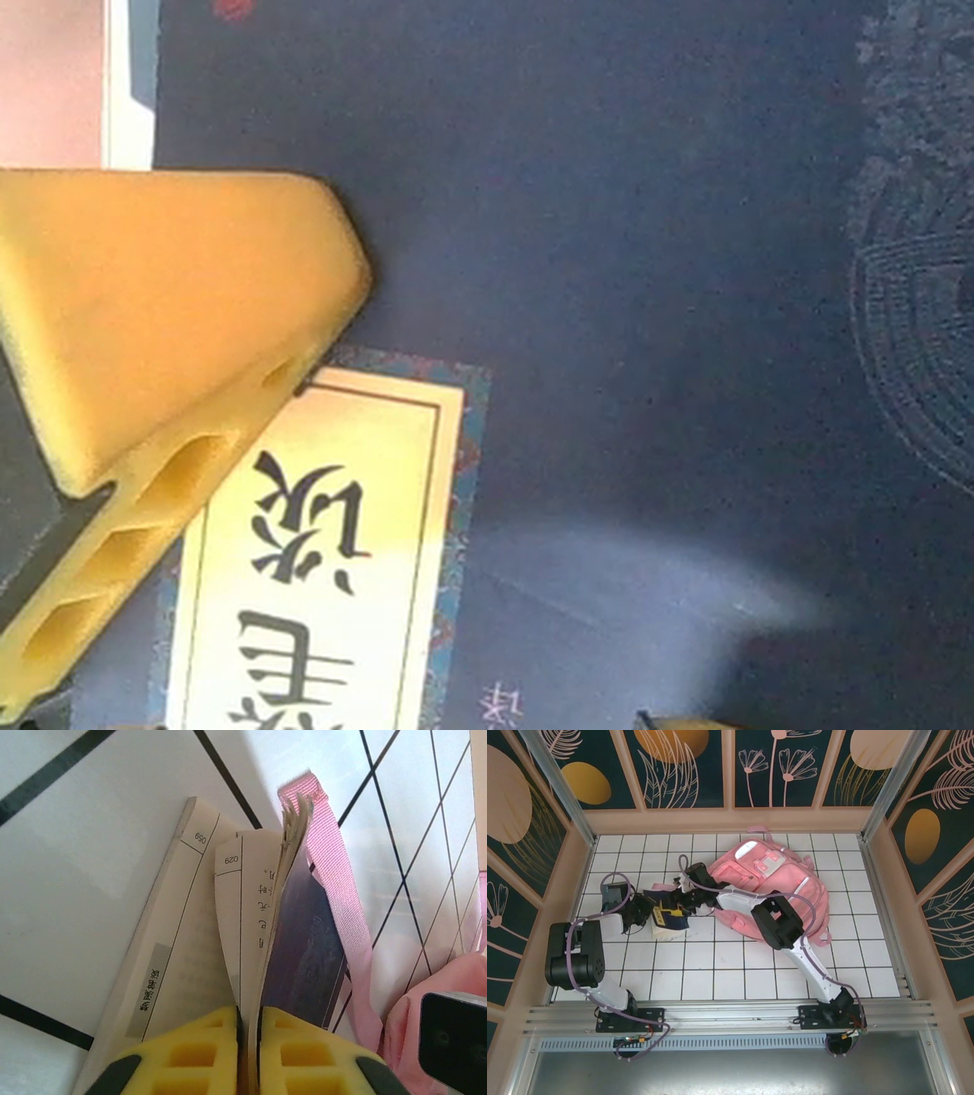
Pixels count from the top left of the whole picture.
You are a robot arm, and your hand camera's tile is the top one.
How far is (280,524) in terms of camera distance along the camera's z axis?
0.107 meters

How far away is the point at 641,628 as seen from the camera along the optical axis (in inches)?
3.74

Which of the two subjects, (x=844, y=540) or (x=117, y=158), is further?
(x=117, y=158)

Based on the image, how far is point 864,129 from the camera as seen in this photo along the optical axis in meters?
0.082

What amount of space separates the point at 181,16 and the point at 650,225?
2.34 inches

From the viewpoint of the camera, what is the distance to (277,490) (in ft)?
0.351

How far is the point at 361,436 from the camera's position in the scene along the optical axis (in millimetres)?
105

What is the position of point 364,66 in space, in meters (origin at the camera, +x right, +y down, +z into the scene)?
(-0.013, -0.031, 0.104)

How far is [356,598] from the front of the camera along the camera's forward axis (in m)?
0.106

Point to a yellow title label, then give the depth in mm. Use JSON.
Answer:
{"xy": [310, 726], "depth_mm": 107}

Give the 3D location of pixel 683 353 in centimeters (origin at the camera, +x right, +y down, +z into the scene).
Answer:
(1.7, -0.1, 9.2)

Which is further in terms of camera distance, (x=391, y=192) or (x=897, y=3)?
(x=391, y=192)

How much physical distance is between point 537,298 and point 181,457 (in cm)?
4.0

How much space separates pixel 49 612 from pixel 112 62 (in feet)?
0.974

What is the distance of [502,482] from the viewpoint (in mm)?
100

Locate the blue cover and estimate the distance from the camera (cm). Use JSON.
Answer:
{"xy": [710, 172], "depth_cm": 9.0}

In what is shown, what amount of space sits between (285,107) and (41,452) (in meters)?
0.047

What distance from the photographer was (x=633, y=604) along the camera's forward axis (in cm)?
9.5
